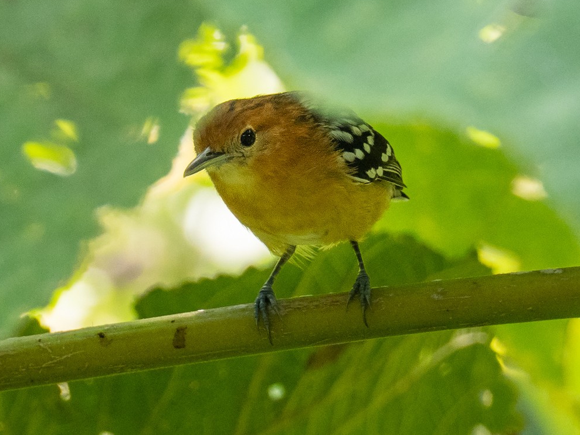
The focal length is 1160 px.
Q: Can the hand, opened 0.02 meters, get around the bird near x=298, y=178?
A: No.
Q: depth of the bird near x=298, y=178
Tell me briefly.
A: 0.260 meters or so.
